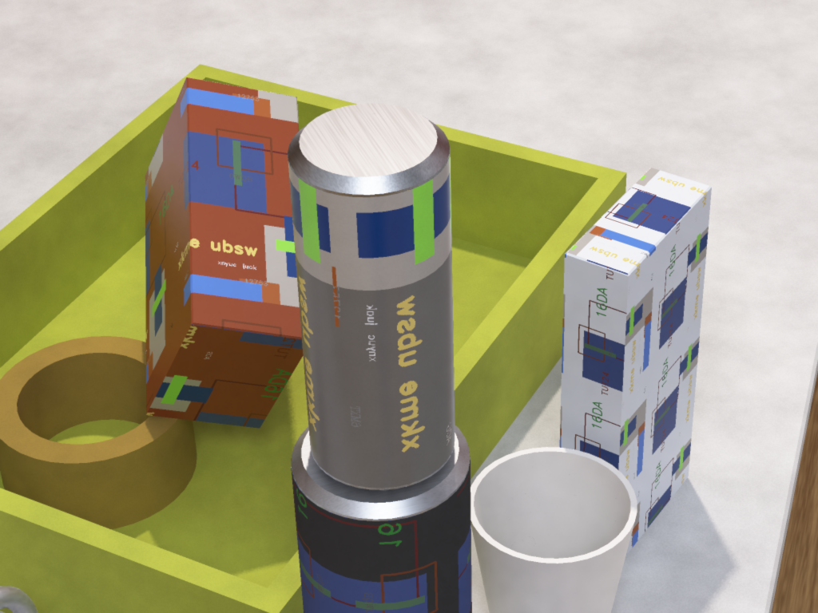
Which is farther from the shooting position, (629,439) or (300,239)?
(629,439)

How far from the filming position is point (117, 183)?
1177mm

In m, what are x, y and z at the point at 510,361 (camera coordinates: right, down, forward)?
(0.055, 0.030, 1.040)

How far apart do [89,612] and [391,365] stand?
1.119 ft

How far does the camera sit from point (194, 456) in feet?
3.408

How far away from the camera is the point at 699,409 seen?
1.075 meters

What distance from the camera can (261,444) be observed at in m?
1.057

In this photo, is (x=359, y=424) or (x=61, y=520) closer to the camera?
(x=359, y=424)

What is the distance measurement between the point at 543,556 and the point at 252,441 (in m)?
0.192

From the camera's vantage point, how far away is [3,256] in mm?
1091

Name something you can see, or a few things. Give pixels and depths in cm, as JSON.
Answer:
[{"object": "can", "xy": [375, 293], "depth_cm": 62.8}]

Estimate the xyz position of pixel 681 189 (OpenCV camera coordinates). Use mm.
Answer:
(130, -56, 915)

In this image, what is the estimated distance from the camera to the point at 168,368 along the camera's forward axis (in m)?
0.964

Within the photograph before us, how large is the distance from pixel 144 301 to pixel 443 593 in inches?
19.49

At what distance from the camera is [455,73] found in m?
1.379

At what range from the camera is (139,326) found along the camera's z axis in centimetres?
114.5

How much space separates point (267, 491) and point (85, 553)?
148 mm

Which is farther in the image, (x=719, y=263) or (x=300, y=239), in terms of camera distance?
(x=719, y=263)
